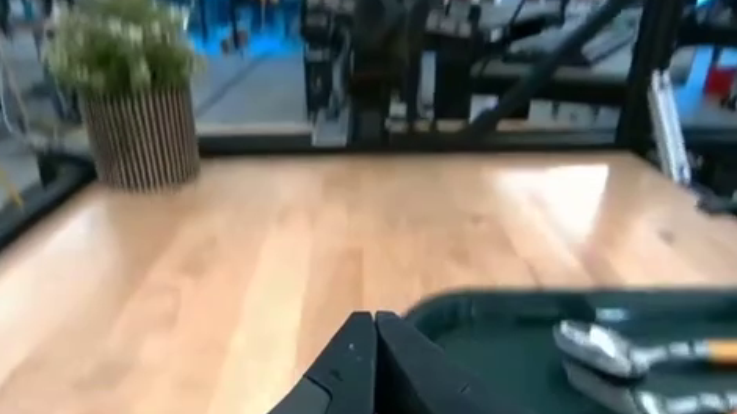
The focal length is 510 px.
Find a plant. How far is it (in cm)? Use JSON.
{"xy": [119, 52], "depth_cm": 53.4}
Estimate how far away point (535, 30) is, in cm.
103.9
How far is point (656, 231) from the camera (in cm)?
48.4
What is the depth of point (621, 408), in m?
0.286
